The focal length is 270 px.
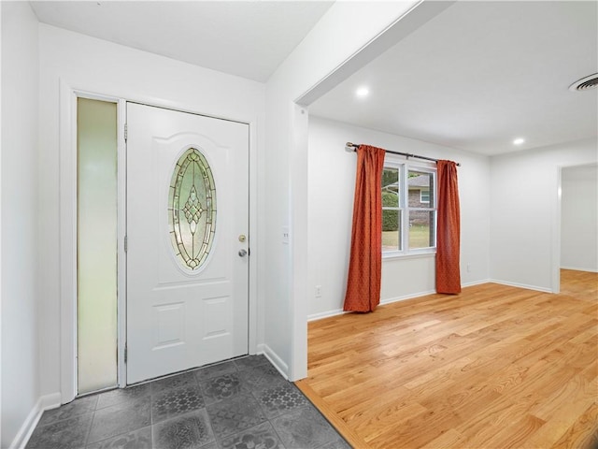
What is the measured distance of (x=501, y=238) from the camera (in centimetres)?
513

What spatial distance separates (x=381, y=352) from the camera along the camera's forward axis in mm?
2510

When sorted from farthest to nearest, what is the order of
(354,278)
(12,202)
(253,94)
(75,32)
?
(354,278)
(253,94)
(75,32)
(12,202)

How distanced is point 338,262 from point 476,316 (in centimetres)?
188

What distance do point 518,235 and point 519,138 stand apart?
1.78m

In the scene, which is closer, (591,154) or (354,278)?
(354,278)

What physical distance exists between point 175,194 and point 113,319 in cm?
102

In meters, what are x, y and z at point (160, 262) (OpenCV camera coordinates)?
(-1.08, 0.29, 2.08)

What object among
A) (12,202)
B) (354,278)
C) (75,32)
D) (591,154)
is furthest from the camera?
(591,154)

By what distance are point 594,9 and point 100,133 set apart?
3.31 metres

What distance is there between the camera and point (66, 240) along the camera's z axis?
5.83 feet

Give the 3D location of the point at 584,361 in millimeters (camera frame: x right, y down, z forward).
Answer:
(2486, 1192, 2336)

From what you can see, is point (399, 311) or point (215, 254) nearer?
point (215, 254)

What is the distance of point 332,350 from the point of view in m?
2.55

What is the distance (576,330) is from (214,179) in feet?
13.7

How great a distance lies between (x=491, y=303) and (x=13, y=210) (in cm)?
520

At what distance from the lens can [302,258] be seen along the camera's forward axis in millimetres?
2086

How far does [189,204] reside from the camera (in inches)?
86.6

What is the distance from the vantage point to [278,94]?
7.39 feet

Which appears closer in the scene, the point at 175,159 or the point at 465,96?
the point at 175,159

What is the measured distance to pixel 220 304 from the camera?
2303 millimetres

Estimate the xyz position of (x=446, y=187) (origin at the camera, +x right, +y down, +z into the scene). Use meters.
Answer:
(2.43, -0.61, 4.44)

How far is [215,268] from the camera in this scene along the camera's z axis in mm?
2273
